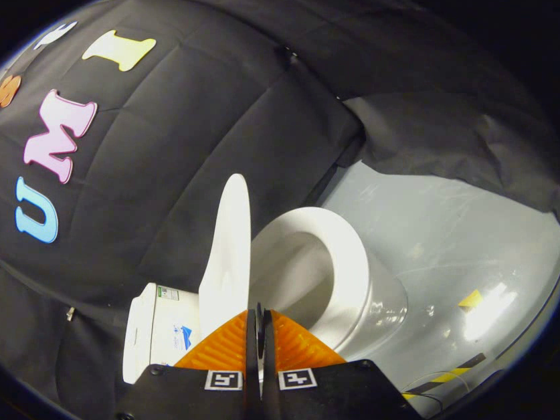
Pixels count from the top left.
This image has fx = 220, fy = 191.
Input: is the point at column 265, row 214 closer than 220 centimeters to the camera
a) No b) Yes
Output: b
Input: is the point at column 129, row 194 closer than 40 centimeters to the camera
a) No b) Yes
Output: a
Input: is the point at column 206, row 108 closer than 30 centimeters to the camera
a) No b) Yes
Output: a
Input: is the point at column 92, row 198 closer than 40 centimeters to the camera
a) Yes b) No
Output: b
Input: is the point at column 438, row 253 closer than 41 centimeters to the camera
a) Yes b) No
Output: b
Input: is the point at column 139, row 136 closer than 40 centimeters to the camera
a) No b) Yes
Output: a
